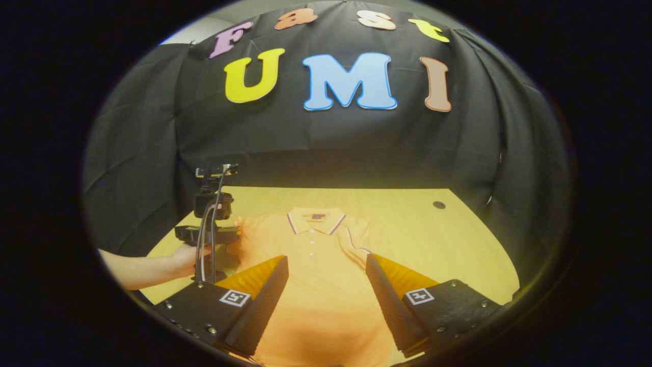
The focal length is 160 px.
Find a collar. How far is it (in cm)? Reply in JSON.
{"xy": [299, 225], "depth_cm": 43.6}
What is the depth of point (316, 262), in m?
0.326
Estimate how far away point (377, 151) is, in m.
0.593
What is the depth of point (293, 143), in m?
0.612
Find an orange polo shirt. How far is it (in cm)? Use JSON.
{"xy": [327, 232], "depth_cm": 41.1}
